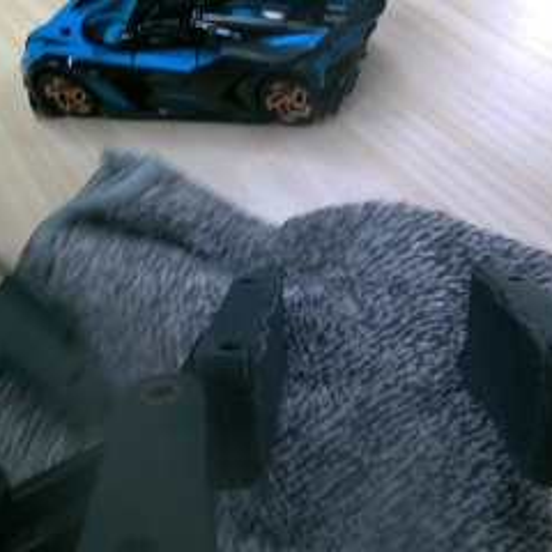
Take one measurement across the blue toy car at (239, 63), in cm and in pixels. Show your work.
Actual span: about 12.7 cm
Endpoints: (21, 63), (362, 63)
Apparent span = 362 - 21 = 341 px
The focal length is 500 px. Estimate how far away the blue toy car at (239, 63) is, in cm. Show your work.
Depth = focal length * actual span / apparent span = 500 * 12.7 / 341 = 18.6 cm
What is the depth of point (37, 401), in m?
0.108
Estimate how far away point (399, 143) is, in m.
0.175
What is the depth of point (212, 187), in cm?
17.3
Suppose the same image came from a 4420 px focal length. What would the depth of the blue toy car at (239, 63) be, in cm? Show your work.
Depth = focal length * actual span / apparent span = 4420 * 12.7 / 341 = 164.6 cm
